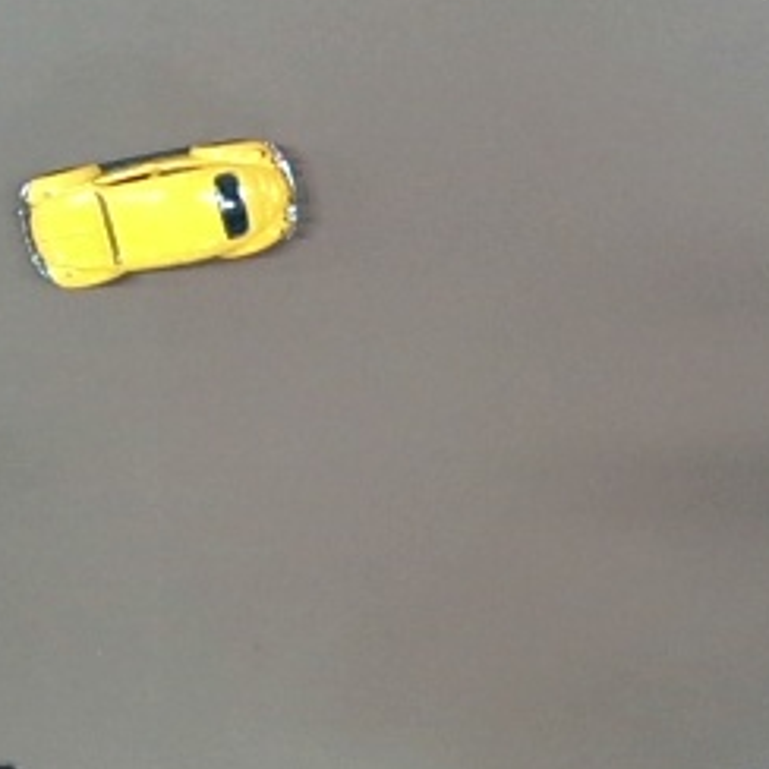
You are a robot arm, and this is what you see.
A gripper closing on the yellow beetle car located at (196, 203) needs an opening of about 2 inches.
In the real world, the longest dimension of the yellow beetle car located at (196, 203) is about 4 inches.
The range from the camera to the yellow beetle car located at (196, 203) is 19 inches.
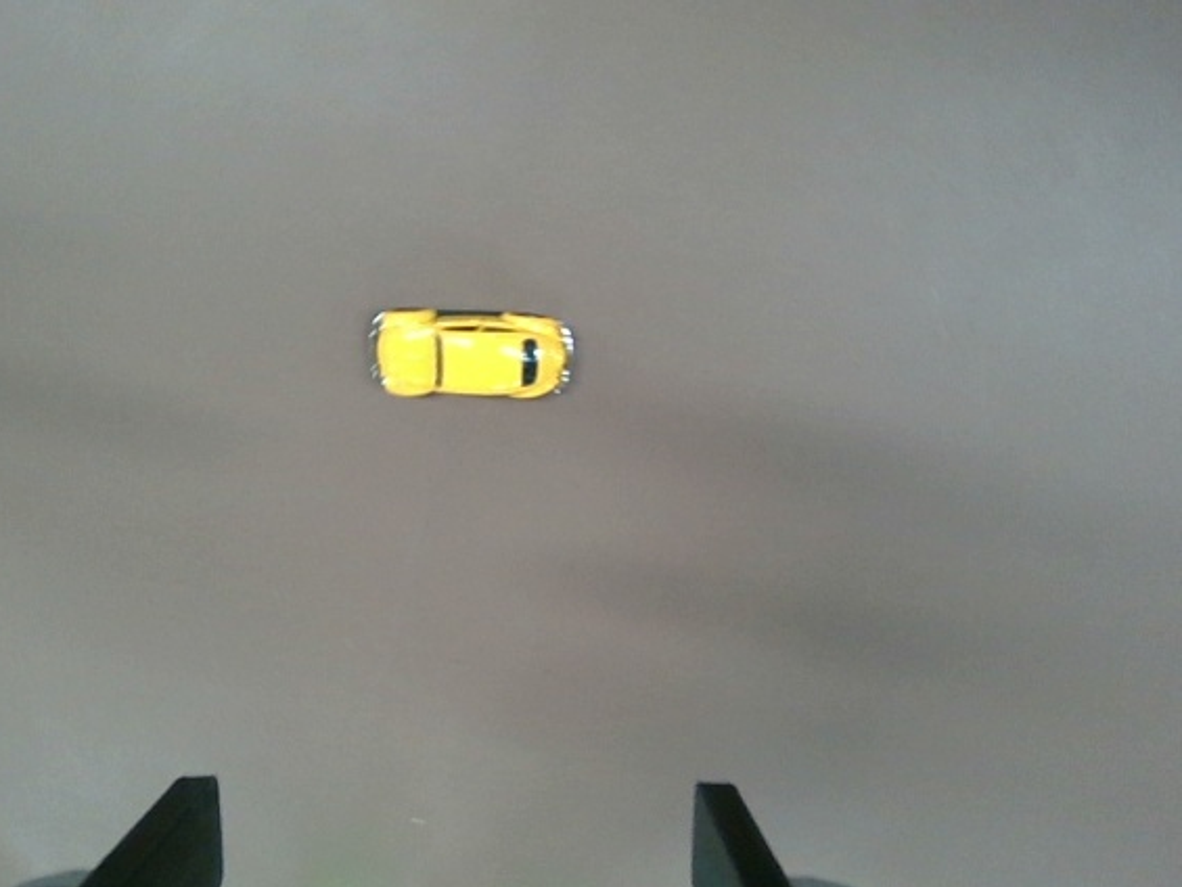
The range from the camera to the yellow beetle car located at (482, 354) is 17 inches.
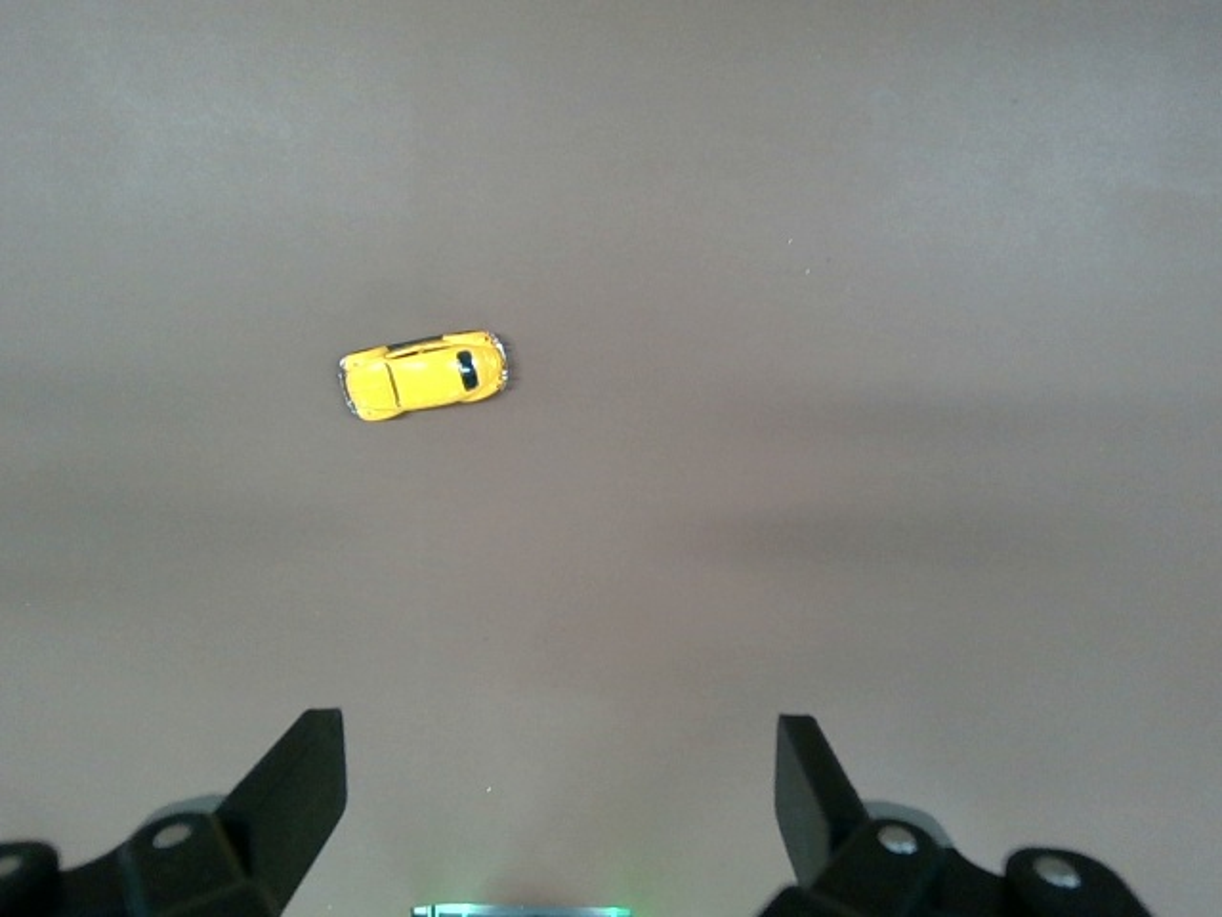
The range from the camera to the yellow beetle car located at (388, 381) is 19 inches.
